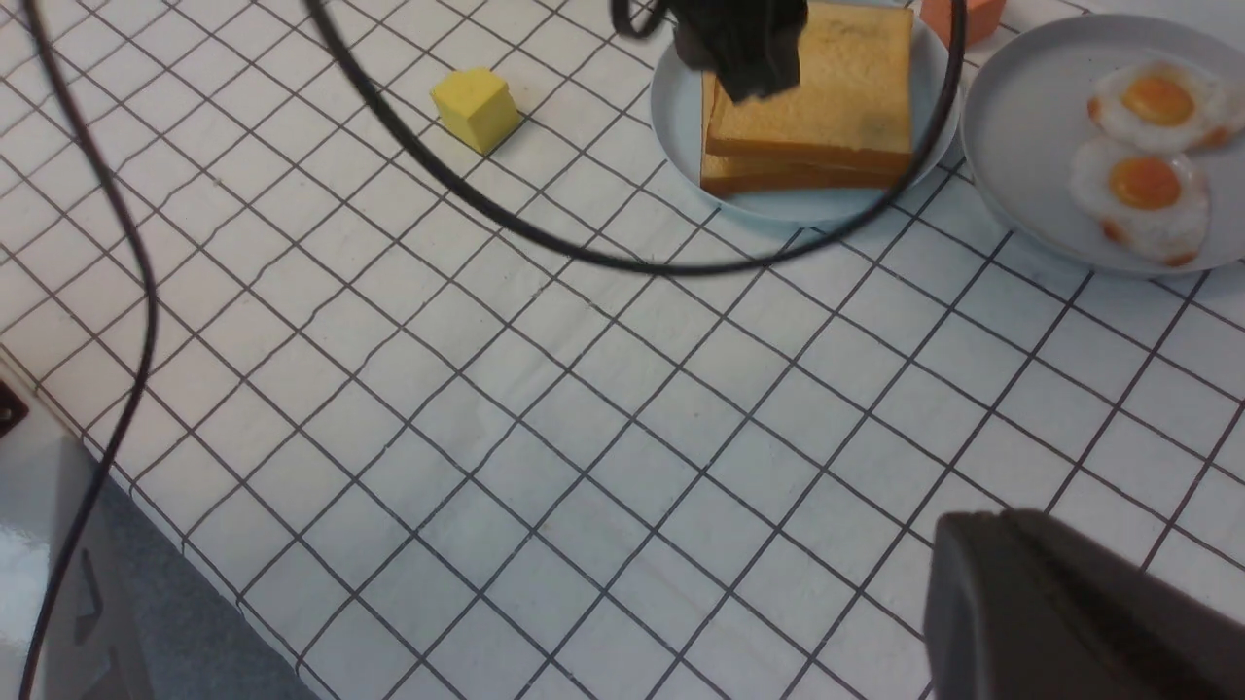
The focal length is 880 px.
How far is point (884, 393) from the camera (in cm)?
47.8
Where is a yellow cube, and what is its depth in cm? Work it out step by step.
Position in the image: (473, 98)
Opposite edges: (449, 131), (504, 80)
Size in pixels = sqrt((504 - 449)^2 + (131 - 80)^2) = 75 px
True size ≈ 5.1 cm
Distance = focal length * true size / size in pixels = 880 * 5.1 / 75 = 59.8 cm
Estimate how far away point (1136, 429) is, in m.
0.453
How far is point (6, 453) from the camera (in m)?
0.515
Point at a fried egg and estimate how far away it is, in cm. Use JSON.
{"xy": [1143, 192], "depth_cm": 50.3}
